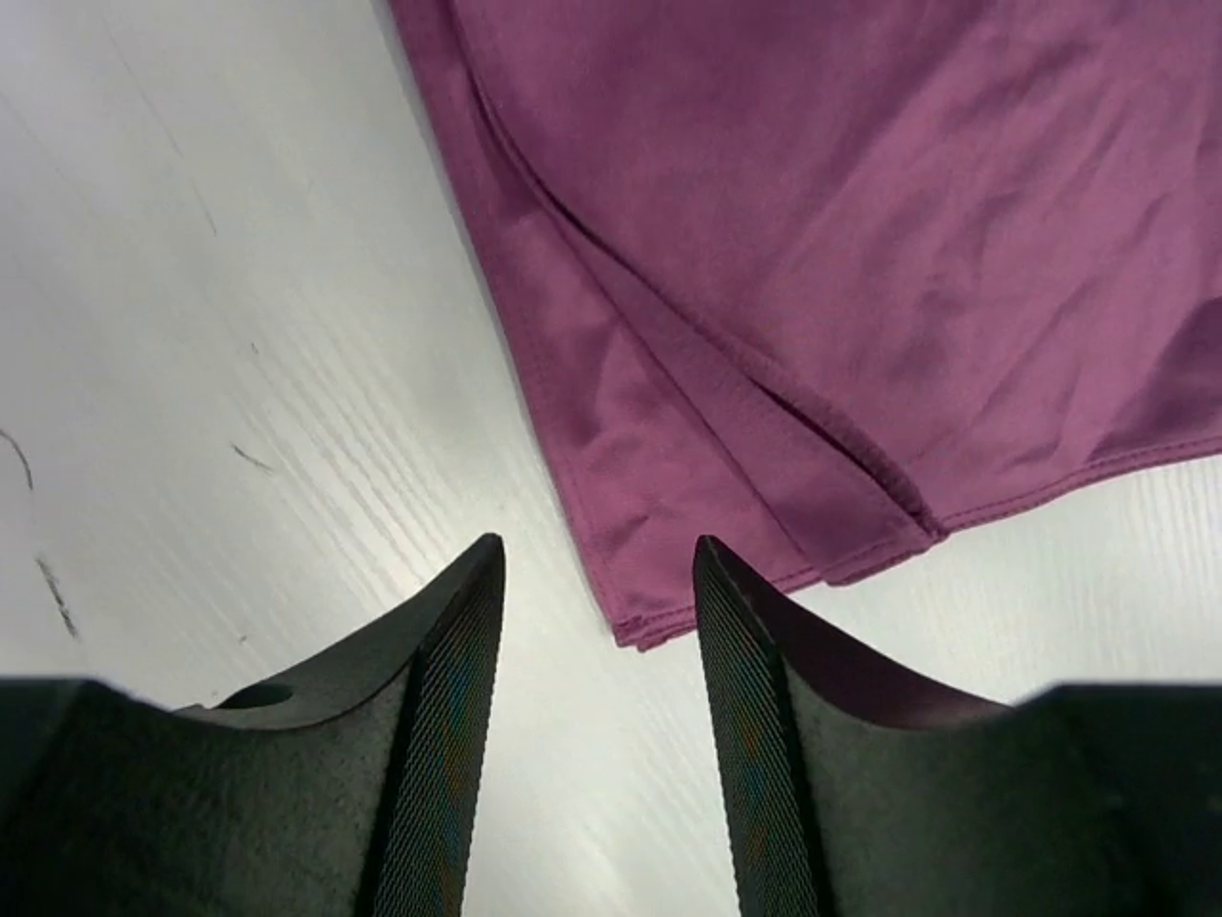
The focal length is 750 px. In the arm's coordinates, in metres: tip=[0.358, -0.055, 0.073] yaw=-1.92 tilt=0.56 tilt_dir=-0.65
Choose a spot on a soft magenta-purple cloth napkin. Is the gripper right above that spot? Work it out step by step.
Soft magenta-purple cloth napkin: pixel (854, 276)
Going straight down, the gripper lands at: (555, 450)
Offset right in the image ≈ 0.084 m
Offset up in the image ≈ 0.047 m
Image right, in the arm's axes = (cos(yaw), sin(yaw)) = (cos(-1.92), sin(-1.92)) = (-0.342, -0.940)
Image up, in the arm's axes = (-sin(yaw), cos(yaw)) = (0.940, -0.342)
Move = offset right × image right + offset up × image up = 0.084 × (-0.342, -0.940) + 0.047 × (0.940, -0.342) = (0.015, -0.095) m
Target = tip + move = (0.358, -0.055) + (0.015, -0.095) = (0.373, -0.150) m
Length of the move = √(0.015² + (-0.095)²) = 0.096 m
Lined up (within 0.02 m)? 0.096 ≥ 0.02, so no
